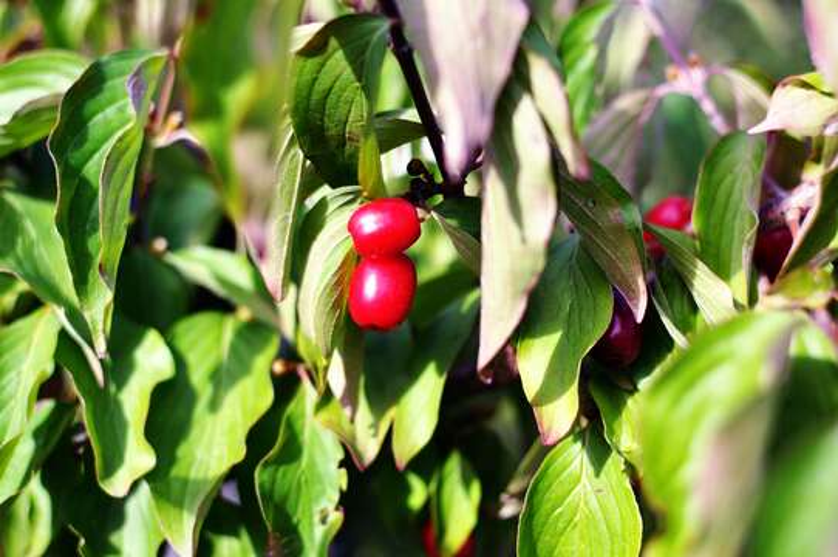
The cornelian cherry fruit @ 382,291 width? About 0.013 meters across.
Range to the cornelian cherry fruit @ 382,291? Roughly 0.288 meters from the viewpoint.
